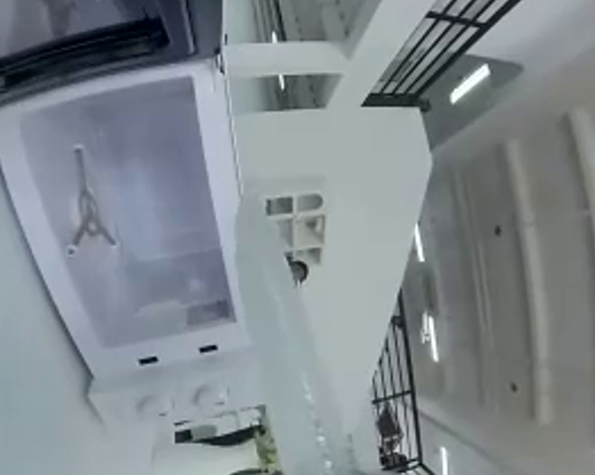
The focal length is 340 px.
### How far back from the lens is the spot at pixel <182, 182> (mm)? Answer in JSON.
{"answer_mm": 366}

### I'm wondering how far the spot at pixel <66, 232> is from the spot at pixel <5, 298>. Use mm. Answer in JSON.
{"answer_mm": 105}

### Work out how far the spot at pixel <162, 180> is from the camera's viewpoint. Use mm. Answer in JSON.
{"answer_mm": 362}

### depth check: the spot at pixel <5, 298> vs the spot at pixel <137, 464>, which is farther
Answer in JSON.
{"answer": "spot at pixel <137, 464>"}

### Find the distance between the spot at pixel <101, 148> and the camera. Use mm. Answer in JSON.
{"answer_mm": 338}

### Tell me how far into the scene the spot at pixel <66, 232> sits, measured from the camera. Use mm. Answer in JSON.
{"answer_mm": 357}

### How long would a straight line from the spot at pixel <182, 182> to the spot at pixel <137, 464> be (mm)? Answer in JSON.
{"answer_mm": 409}

